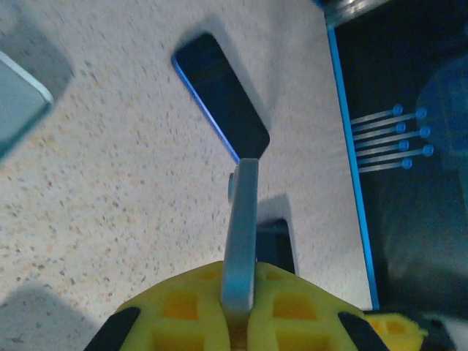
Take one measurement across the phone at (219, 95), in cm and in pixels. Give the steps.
Physical size ≈ 14.2 cm
Endpoints: (188, 43), (257, 158)
Apparent size = √((257 − 188)² + (158 − 43)²) = 134 px
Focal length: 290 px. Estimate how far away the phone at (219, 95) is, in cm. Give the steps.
Distance from the camera = focal length × physical size / apparent size = 290 × 14.2 / 134 = 30.7 cm
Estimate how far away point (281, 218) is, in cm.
34.4
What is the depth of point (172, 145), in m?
0.26
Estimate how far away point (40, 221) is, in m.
0.17
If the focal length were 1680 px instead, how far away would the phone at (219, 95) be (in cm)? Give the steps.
Distance from the camera = focal length × physical size / apparent size = 1680 × 14.2 / 134 = 178.0 cm
